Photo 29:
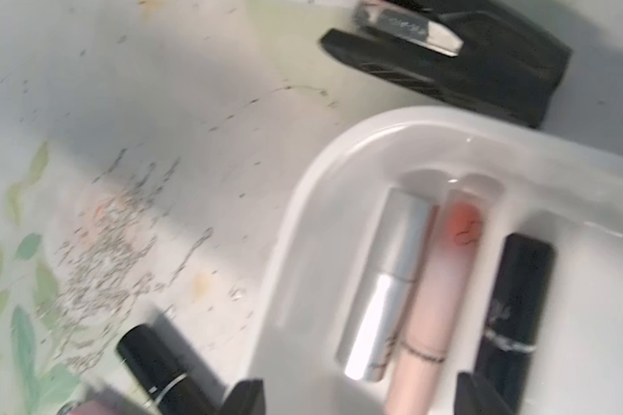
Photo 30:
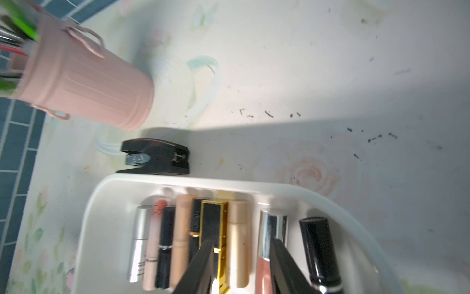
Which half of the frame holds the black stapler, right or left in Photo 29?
right
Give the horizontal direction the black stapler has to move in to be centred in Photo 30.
right
